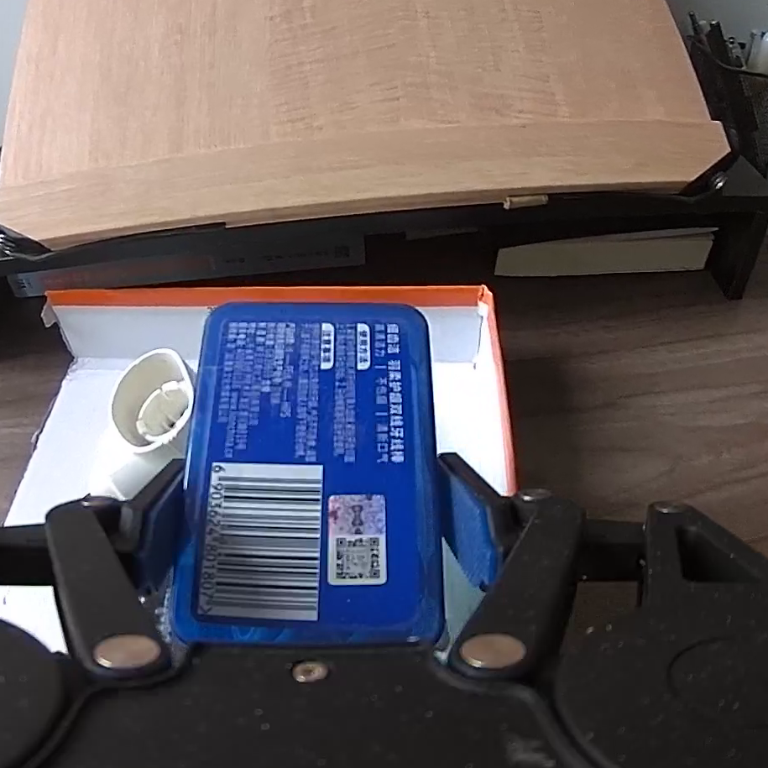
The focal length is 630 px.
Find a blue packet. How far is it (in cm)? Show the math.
Location: (313, 530)
Edge pixels: (185, 473), (435, 473)
Apparent size = 435 - 185 = 250 px
Actual size ~ 5.1 cm
Distance from the camera = focal length * actual size / apparent size = 630 * 5.1 / 250 = 12.9 cm
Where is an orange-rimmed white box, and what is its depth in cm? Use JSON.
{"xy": [107, 328], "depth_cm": 32.7}
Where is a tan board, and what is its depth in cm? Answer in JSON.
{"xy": [327, 33], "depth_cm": 30.8}
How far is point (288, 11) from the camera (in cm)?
31.3
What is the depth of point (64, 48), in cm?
32.4
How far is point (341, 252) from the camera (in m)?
0.371
